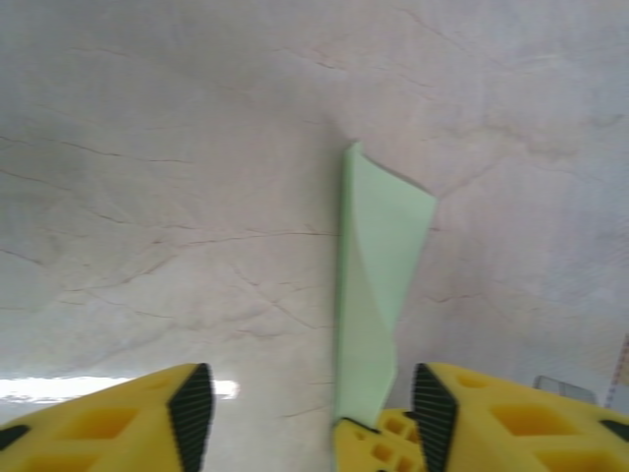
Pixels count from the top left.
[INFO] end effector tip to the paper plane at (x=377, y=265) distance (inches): 5
